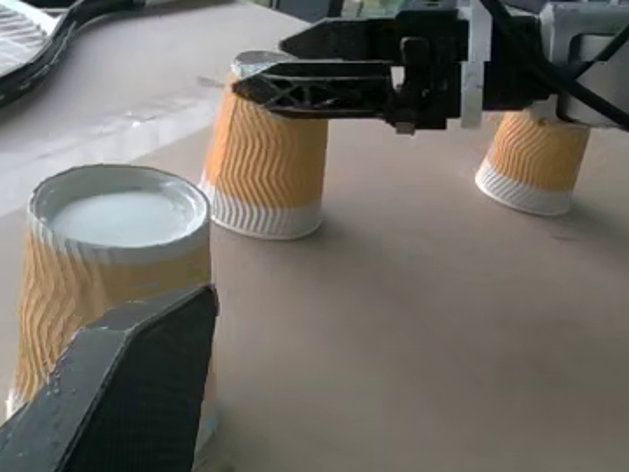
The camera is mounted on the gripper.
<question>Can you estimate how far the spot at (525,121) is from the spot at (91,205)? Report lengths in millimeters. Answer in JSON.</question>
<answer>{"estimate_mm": 310}</answer>
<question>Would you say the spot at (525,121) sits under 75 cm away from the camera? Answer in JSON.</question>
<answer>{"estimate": true}</answer>
